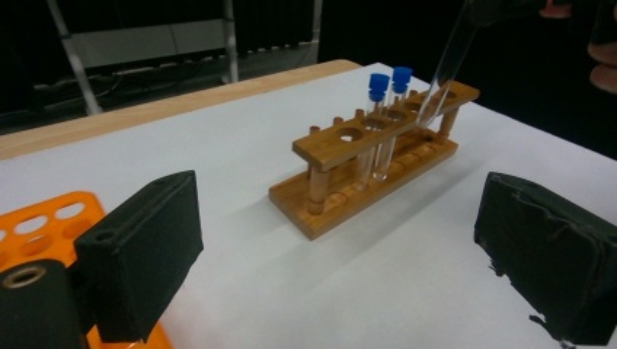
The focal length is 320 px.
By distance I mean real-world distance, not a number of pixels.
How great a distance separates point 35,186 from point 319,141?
283 millimetres

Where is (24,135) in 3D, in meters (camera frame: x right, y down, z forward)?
(-0.362, -0.050, 0.399)

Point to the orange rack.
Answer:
(37, 230)

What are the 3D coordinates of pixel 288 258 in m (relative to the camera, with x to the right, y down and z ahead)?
(-0.017, 0.069, 0.263)

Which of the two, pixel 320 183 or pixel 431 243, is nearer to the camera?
pixel 320 183

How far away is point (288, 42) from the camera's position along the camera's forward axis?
2561mm

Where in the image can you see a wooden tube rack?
(368, 156)

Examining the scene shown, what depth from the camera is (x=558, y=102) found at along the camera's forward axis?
2.654 ft

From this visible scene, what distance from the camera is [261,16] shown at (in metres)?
2.282

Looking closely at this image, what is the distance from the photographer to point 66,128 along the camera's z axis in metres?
0.421

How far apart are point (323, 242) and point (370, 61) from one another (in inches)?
47.41

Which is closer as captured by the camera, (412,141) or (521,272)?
(521,272)

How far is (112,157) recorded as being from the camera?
1.143 feet

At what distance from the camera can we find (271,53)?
248.8 centimetres

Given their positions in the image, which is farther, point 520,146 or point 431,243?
point 520,146

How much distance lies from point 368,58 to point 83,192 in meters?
1.276

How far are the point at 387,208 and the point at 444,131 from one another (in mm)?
140

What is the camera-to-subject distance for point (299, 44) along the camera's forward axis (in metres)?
2.638

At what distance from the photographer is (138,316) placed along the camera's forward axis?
0.066m
